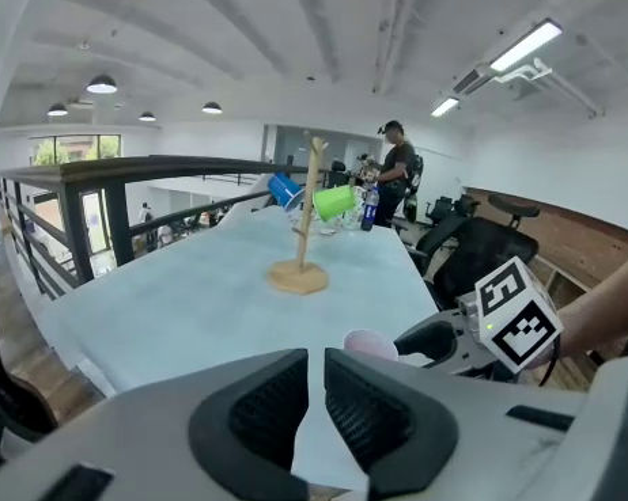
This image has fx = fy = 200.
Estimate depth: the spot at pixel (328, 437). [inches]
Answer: Close to 7.9 in.
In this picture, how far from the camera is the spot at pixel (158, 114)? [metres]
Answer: About 5.187 m from the camera.
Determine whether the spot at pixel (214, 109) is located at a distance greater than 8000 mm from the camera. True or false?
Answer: False
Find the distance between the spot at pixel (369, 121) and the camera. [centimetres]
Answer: 489.1 cm or so.
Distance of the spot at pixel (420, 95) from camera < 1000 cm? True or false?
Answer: True
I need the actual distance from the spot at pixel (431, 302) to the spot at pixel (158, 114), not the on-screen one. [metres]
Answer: About 8.659 m apart.
